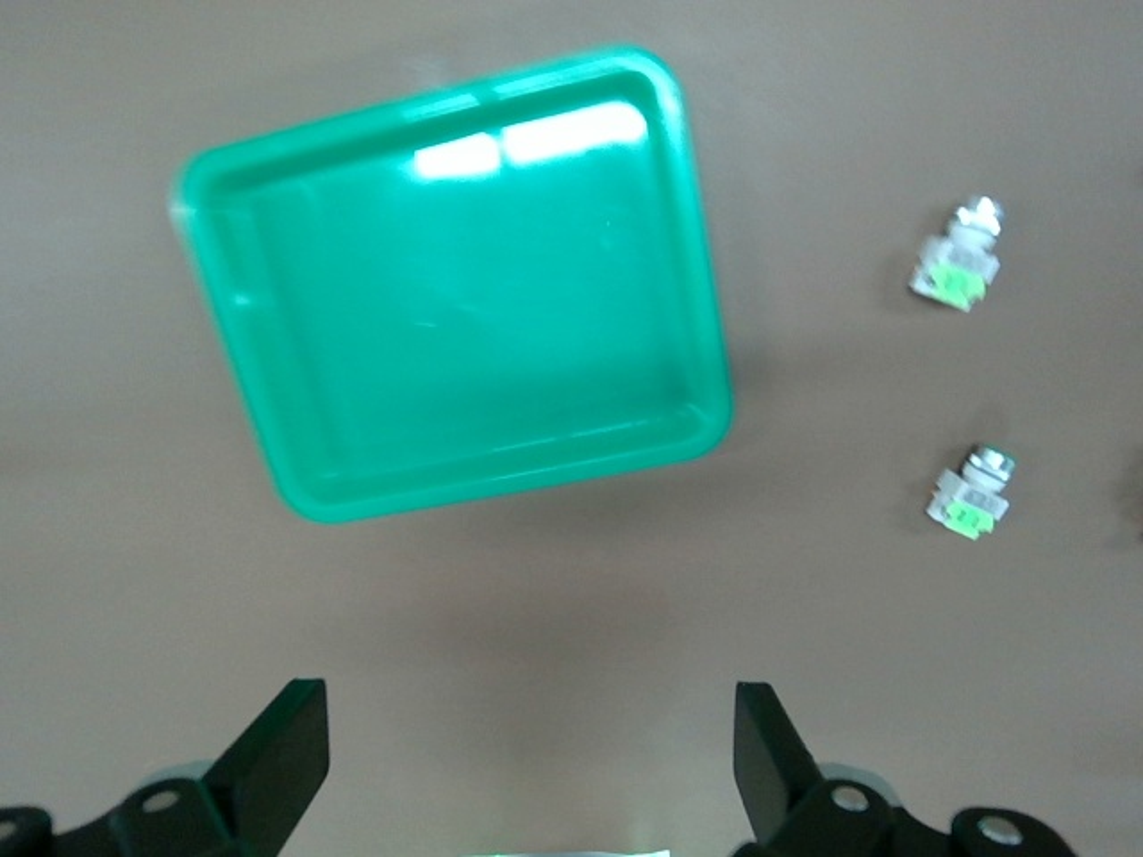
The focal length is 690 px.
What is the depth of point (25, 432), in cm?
53.2
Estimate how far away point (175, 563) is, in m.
0.56
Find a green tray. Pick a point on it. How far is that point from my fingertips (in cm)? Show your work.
Where the fingertips would meet: at (533, 697), depth ~ 16.4 cm
Green tray: at (458, 281), depth ~ 47.8 cm
Ahead = object depth - fingertip depth = 47.8 - 16.4 = 31.4 cm
Right of the fingertips ~ -7.2 cm
Down from the fingertips ~ -16.9 cm
Total distance = sqrt(ahead**2 + right**2 + down**2) = sqrt(31.4**2 + (-7.2)**2 + (-16.9)**2) = 36.4 cm
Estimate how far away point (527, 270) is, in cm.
47.3
